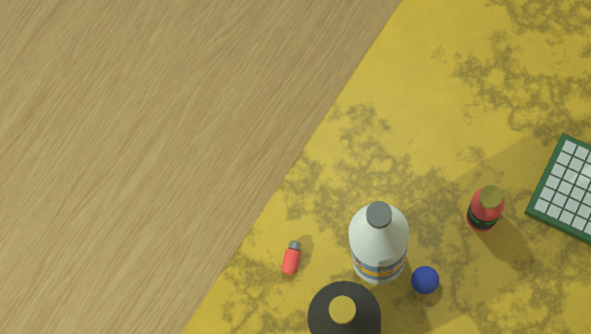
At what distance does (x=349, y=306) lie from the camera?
4.066 feet

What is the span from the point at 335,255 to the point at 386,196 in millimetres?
112

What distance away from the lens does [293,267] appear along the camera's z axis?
154.8 centimetres

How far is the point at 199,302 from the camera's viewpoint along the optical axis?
7.612 feet

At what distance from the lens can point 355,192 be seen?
5.218ft

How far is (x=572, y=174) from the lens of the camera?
61.30 inches

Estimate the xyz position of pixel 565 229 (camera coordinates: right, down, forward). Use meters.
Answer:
(0.378, 0.088, 1.542)

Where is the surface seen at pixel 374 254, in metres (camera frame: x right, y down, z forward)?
(0.098, 0.108, 1.363)

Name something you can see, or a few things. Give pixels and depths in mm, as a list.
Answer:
- bottle (378, 242): 1340 mm

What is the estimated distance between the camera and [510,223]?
1.563m

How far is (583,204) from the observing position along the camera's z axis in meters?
1.548

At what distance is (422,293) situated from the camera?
1.524 meters
